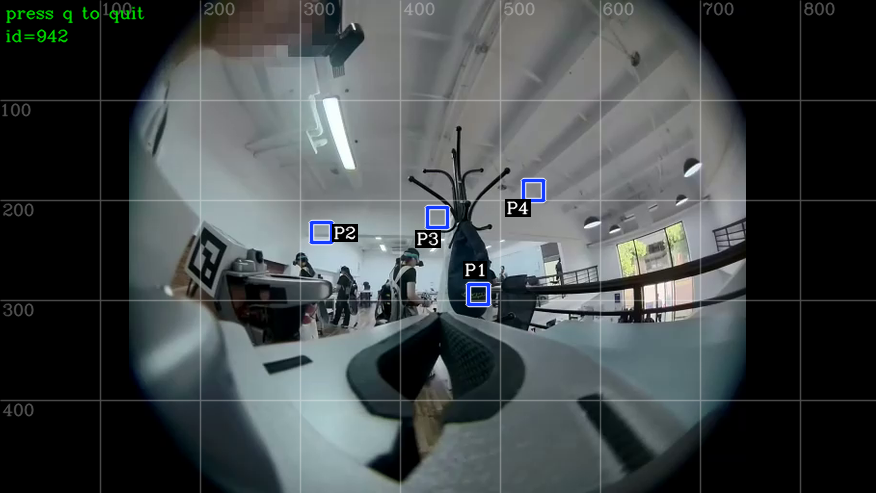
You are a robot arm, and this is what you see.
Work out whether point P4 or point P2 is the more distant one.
Point P4 is farther.
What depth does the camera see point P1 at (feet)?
About 1.2 feet from the camera.
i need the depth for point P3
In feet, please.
It's 11.6 feet away.
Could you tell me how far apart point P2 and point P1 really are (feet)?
The distance is about 12.6 feet.
